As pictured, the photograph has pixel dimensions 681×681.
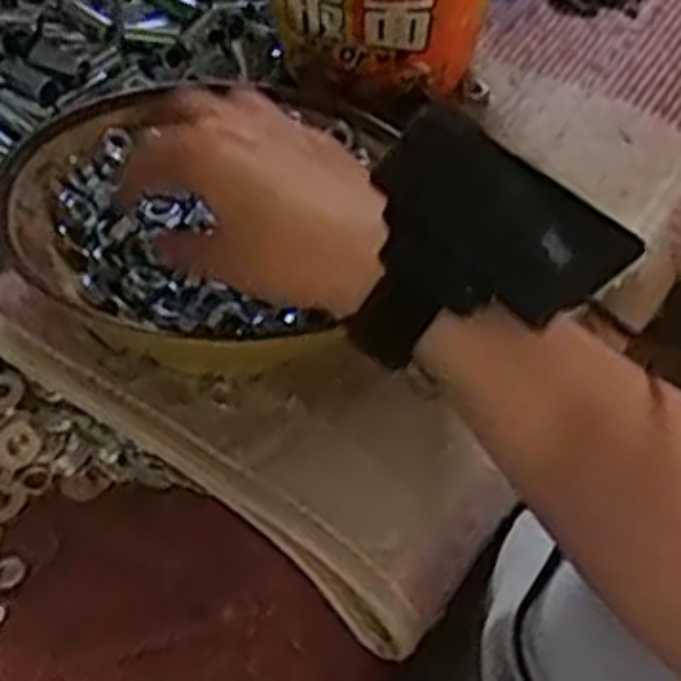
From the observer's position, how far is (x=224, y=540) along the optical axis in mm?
448

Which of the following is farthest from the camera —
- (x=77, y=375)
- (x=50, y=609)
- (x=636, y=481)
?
(x=77, y=375)

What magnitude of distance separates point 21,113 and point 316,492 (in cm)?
26.4

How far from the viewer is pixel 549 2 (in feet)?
2.27

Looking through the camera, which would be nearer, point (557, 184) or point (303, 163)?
point (303, 163)

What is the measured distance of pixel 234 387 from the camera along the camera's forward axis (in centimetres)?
49.2

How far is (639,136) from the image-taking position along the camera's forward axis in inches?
24.49

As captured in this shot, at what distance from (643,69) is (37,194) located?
14.32 inches

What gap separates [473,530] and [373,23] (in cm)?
26.8

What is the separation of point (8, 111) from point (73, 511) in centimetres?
22.4

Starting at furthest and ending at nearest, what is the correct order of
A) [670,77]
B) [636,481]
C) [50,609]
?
[670,77] → [50,609] → [636,481]

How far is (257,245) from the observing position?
1.276 ft

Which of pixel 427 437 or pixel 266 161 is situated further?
pixel 427 437

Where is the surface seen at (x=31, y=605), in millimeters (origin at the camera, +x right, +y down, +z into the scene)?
(-118, 101, 434)

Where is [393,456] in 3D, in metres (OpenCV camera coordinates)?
(0.022, 0.047, 0.465)

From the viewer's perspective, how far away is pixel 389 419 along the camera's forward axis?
18.55 inches

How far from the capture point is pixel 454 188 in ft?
1.10

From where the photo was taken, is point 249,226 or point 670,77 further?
point 670,77

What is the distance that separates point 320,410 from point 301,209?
0.394ft

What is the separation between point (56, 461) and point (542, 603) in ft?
0.69

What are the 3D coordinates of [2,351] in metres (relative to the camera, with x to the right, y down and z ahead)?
(-0.150, 0.005, 0.499)

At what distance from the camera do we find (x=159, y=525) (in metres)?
0.46

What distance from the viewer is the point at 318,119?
543 mm
